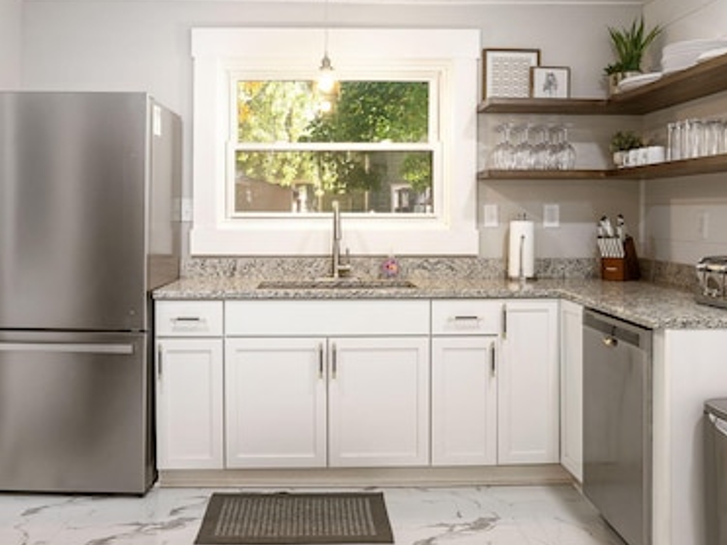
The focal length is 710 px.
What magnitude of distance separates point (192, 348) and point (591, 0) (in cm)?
269

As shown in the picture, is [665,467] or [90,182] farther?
[90,182]

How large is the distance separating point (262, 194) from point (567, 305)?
1.67 meters

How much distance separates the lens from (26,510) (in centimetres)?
298

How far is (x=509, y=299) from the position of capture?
126 inches

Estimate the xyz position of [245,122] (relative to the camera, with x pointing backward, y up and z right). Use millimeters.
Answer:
(-3783, 820, -643)

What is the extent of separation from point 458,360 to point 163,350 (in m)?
1.30

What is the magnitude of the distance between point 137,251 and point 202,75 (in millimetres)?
1133

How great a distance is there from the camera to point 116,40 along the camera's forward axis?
3.59 metres

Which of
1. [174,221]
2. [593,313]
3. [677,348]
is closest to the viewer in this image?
[677,348]

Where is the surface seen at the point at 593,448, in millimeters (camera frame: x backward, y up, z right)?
(-2905, -690, 908)

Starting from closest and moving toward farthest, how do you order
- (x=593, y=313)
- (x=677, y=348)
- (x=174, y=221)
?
(x=677, y=348) → (x=593, y=313) → (x=174, y=221)

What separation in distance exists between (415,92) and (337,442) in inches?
74.2

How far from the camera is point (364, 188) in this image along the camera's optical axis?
384cm

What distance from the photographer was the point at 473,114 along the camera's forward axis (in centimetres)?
371

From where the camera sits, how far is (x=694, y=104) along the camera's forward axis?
10.8 ft

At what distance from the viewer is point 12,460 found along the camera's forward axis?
3.07m

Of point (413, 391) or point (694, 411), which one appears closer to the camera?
point (694, 411)

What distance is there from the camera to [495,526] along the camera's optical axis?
2.92m

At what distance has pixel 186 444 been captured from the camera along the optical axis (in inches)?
125

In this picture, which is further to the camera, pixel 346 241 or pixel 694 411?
pixel 346 241

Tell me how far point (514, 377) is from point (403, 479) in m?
0.68

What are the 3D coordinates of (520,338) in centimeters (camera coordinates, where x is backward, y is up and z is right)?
(-323, -29, 70)
